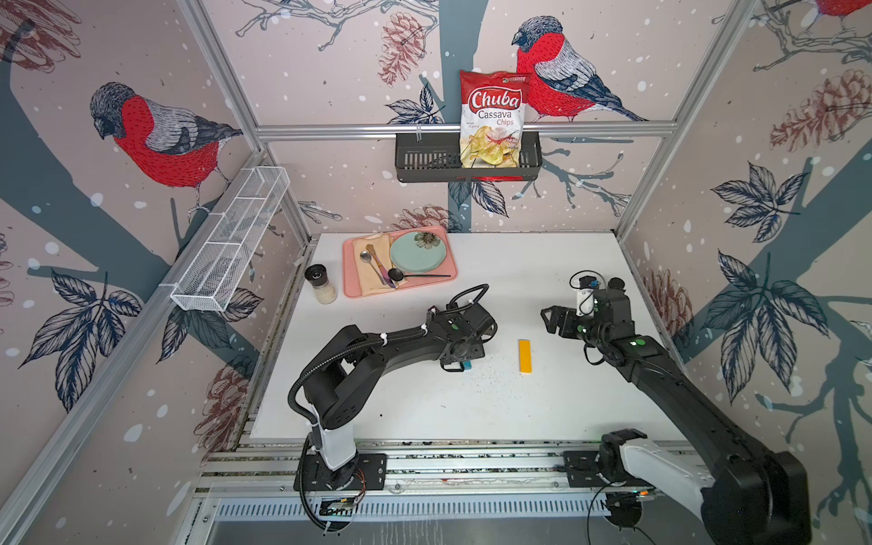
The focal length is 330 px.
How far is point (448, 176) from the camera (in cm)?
91.7
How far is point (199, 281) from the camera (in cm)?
70.5
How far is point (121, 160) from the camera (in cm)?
59.3
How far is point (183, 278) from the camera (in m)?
0.66
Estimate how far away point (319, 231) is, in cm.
124.8
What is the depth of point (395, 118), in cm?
94.9
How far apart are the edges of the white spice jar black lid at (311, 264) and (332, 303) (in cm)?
14.3
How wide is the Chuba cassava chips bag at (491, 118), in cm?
16.8
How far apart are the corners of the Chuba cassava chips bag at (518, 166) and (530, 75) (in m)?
0.23
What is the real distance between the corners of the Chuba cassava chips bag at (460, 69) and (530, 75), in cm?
18.2
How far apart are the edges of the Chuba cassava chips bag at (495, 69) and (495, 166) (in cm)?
24.0
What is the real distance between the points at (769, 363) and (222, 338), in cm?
126.4
